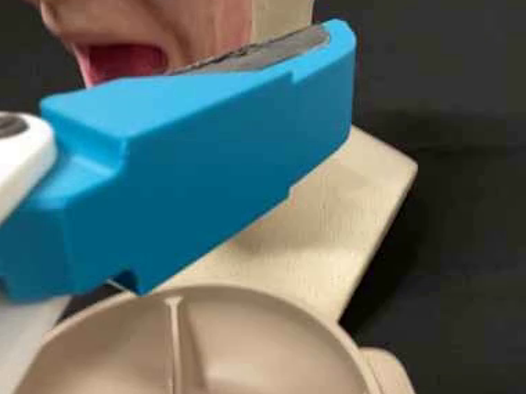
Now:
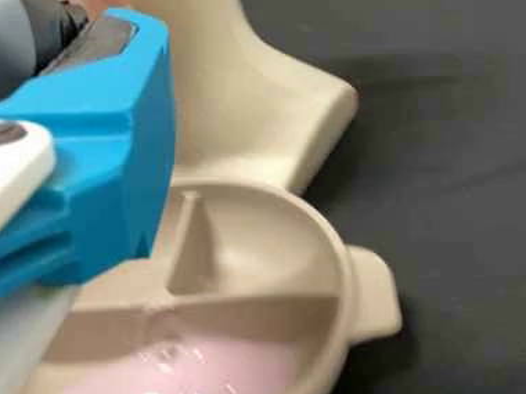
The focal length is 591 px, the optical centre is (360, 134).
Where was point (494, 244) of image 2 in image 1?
out of view
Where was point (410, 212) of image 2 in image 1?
[476, 315]
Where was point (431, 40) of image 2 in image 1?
[485, 99]
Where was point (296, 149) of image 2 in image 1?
[366, 244]
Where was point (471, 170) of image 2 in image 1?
out of view
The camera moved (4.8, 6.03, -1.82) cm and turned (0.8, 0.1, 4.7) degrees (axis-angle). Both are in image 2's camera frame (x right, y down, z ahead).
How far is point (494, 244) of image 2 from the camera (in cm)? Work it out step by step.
Same point in image 1: out of view, so can't triangulate
Depth ≈ 35.8 cm
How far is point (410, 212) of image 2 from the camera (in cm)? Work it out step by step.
Same point in image 1: (476, 315)
Lens distortion: small
Corrected for the turn = (476, 315) rotated by (-0.8, -0.1, -4.7) degrees = (490, 314)
Parallax in y = 314 - 212 = 102 px
Pixels from centre = 314 - 134 = 180 px
Depth = (focal length × move down - pixels from centre × move ahead) / parallax = (591 × 6.03 - 180 × (-1.82)) / 102 = (3563.73 - (-327.6)) / 102 = 3891.33 / 102 = 38.2 cm
